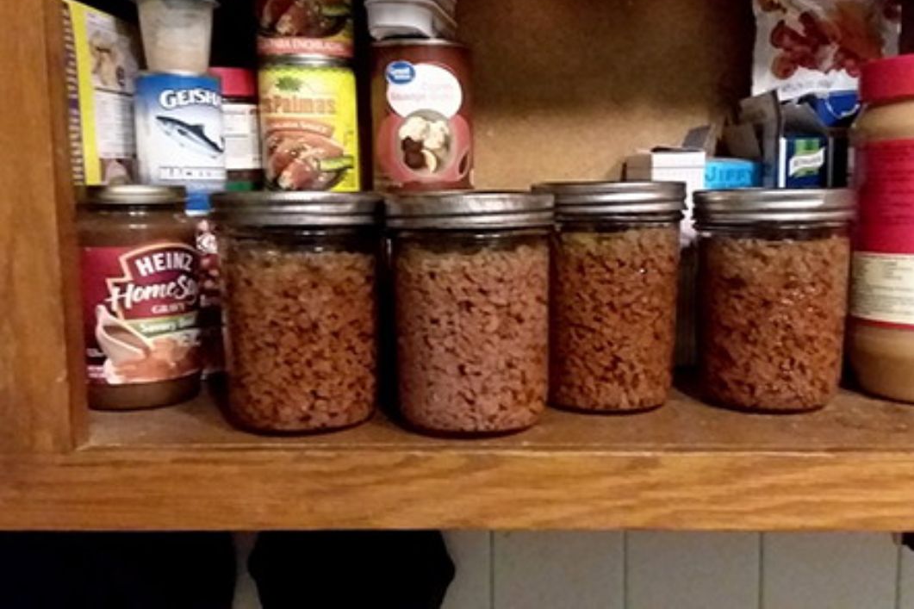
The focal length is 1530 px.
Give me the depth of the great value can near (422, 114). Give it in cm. Somewhere near 98.6 centimeters.
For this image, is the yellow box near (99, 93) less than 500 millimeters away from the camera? no
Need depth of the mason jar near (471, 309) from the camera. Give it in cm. Roughly 83.8 centimeters.
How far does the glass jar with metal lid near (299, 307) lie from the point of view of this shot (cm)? Close to 84.3 centimeters.
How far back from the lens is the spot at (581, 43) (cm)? It's about 111.7 centimeters away.
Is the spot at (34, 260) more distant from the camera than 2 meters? no
